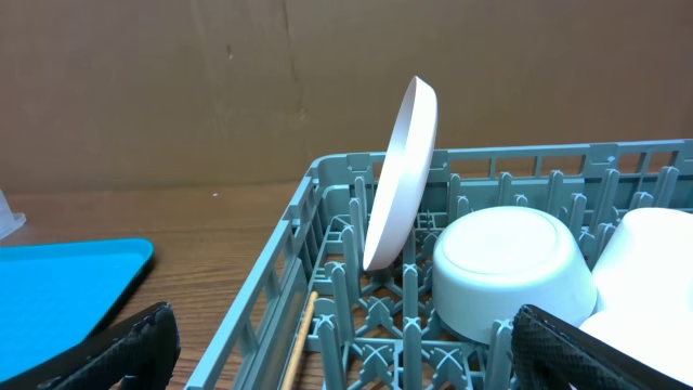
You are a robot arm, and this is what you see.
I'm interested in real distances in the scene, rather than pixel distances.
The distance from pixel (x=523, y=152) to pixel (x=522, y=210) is 157 mm.
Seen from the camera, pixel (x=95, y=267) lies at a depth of 452 mm.
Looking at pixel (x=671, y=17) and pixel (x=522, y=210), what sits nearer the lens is pixel (x=522, y=210).
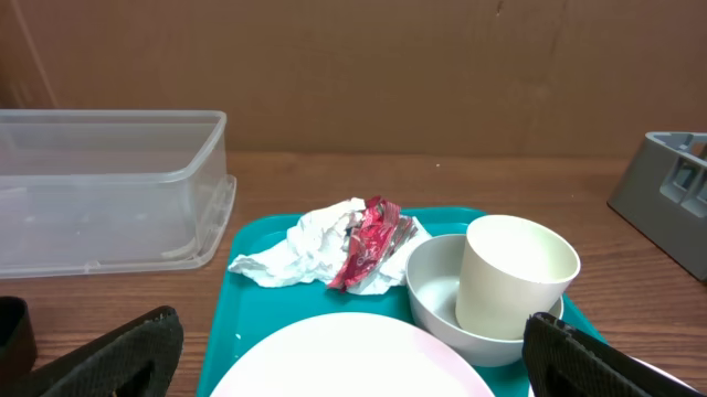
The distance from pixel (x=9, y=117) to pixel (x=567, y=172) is 771 mm.
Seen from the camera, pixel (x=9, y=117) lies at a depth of 415 mm.
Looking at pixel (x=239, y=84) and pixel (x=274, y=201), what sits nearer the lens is pixel (x=274, y=201).
